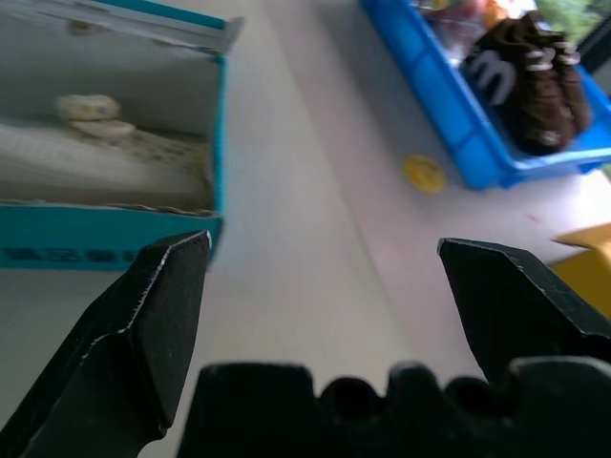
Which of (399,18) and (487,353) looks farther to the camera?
(399,18)

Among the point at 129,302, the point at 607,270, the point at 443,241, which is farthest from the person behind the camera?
the point at 607,270

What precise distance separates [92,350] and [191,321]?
30mm

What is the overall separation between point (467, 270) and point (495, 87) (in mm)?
428

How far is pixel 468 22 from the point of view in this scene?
44.7 cm

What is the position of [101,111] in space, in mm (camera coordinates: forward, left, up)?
(229, 122, 72)

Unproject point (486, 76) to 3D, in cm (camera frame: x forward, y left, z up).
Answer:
(43.7, -21.7, 17.8)

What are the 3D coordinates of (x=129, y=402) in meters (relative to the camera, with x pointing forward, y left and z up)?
(0.061, 0.028, -0.028)

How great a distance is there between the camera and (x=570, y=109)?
40.6 cm

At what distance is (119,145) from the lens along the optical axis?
225mm

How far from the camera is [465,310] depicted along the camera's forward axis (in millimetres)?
88

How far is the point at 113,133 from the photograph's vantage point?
227 mm

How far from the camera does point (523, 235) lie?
0.385 m

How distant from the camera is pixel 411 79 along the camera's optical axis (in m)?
0.449

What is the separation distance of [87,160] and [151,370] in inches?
7.34

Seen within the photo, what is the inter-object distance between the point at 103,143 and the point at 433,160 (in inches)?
12.48

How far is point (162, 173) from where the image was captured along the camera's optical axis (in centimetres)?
22.2

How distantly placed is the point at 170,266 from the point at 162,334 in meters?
0.013

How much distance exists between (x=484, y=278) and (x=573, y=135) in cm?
42.4

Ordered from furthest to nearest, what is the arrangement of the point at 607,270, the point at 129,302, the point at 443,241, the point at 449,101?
1. the point at 449,101
2. the point at 607,270
3. the point at 443,241
4. the point at 129,302

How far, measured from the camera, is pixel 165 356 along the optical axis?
0.066m

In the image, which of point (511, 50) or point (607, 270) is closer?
point (607, 270)

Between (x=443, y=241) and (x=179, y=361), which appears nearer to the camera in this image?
(x=179, y=361)
